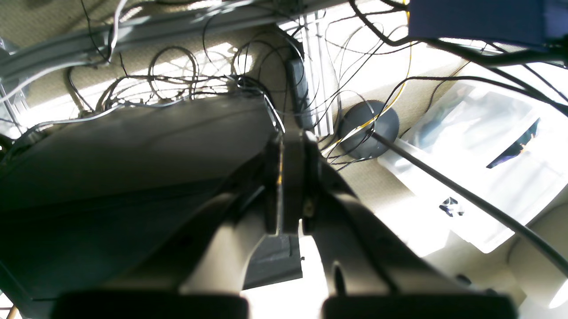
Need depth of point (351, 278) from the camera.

69 mm

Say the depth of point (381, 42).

713 mm

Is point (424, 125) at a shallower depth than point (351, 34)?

nope

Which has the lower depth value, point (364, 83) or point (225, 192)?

point (225, 192)

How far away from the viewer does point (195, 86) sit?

684 mm

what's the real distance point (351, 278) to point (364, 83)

788 mm

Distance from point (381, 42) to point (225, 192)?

788 mm

